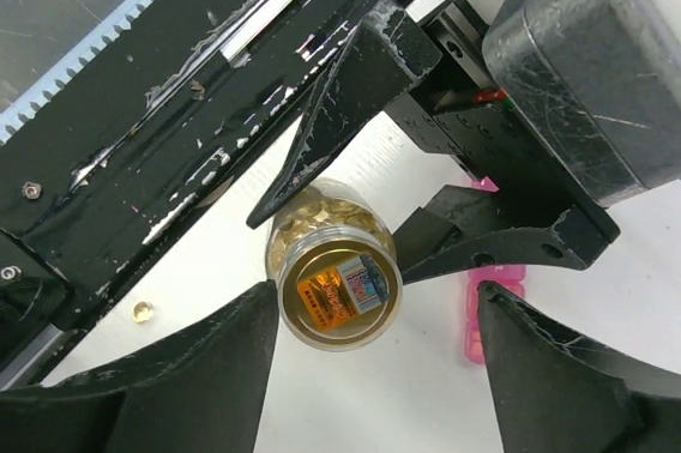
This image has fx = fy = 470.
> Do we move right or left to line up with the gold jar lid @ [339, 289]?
left
